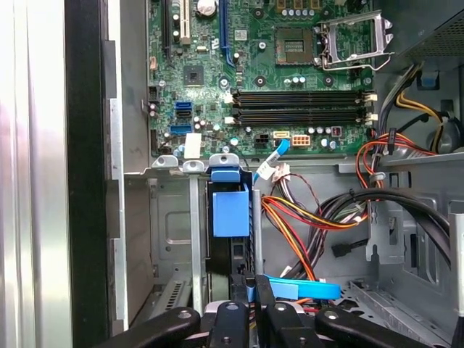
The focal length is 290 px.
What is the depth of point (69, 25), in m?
0.149
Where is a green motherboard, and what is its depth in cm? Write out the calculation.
Position in the image: (254, 48)
Opposite edges: (149, 78), (371, 78)
Apparent size = 371 − 149 = 222 px
Real size ≈ 24.4 cm
Depth = focal length × real size / apparent size = 290 × 24.4 / 222 = 31.9 cm
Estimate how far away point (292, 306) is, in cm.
11.3
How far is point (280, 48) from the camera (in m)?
0.312
